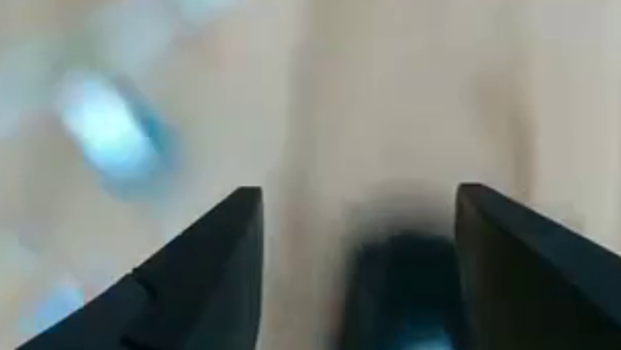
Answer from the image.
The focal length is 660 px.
Pixel x=595, y=111 appears at a camera distance of 13.9 inches.
The 3D distance between pixel x=215, y=58 and the caddy at x=397, y=338 comes to 6.7 inches.
Pixel x=483, y=54 and pixel x=483, y=86 sit about 0.7 inches from each other.
Seen from the camera, the caddy at x=397, y=338 lies at a depth of 13.1 inches.
Pixel x=360, y=342 lies at a distance from pixel x=15, y=91 of about 8.6 inches.
